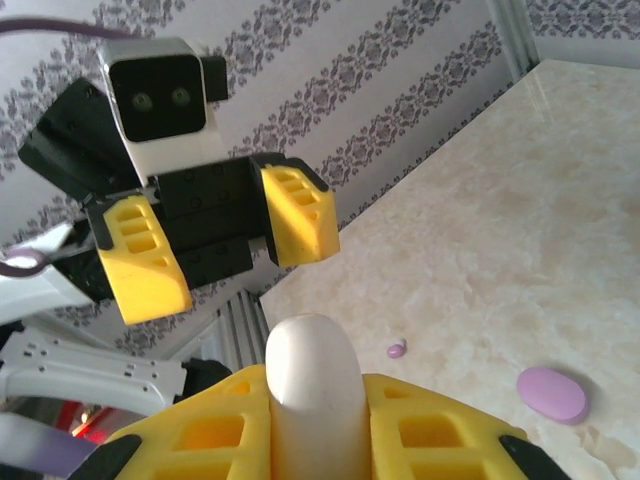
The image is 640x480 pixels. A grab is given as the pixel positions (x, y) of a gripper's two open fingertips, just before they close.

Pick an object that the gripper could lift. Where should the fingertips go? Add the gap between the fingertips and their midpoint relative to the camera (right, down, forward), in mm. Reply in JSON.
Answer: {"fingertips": [[539, 428], [566, 371]], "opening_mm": 63, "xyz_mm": [225, 149, 376]}

